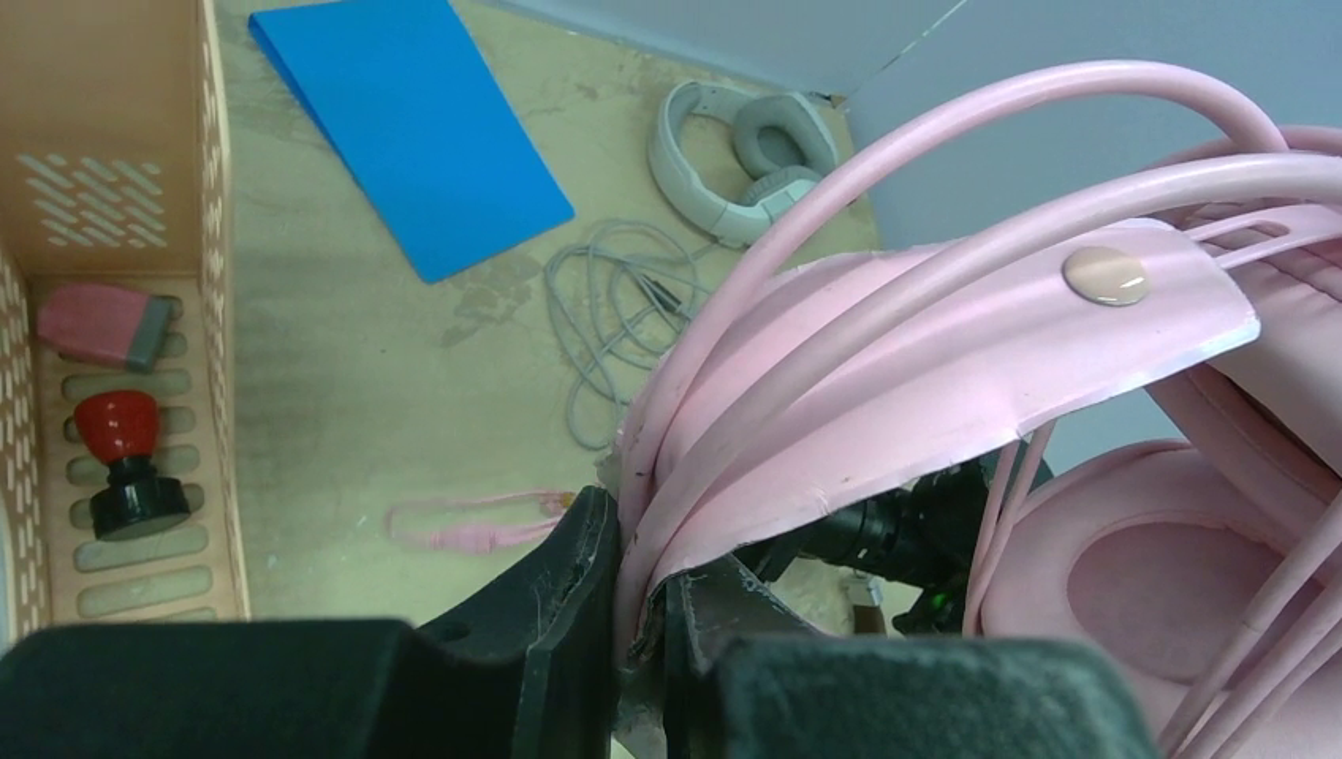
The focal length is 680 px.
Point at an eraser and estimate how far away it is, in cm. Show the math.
Pixel: (100, 320)
Endpoints: (94, 362), (111, 285)
Apparent size = √((111 - 94)² + (362 - 285)²) = 79 px
Actual size ≈ 4.5 cm
Distance from the camera = focal length · actual size / apparent size = 680 · 4.5 / 79 = 38.7 cm
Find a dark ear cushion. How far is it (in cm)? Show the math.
Pixel: (766, 157)
Endpoints: (733, 138), (821, 134)
Apparent size = √((821 - 733)² + (138 - 134)²) = 88 px
Actual size ≈ 9.5 cm
Distance from the camera = focal length · actual size / apparent size = 680 · 9.5 / 88 = 73.4 cm
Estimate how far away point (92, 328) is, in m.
0.372
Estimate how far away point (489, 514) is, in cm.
49.1
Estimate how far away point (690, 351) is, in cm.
10.1
